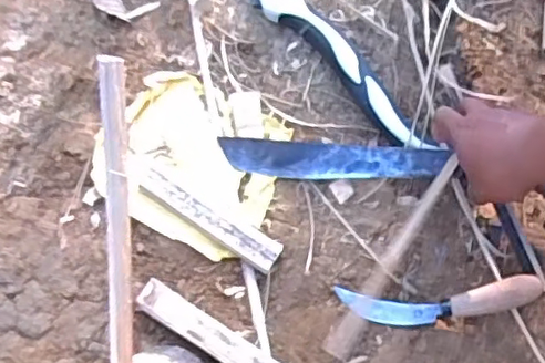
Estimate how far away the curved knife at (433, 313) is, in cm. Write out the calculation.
Opposite edges: (342, 304), (544, 290)
Physical size parallel to the image plane ≈ 20.4 cm
Size in the image = √((544 − 342)² + (304 − 290)²) = 202 px
Focal length ≈ 670 px
Distance = focal length × physical size / size in the image = 670 × 20.4 / 202 = 67.7 cm
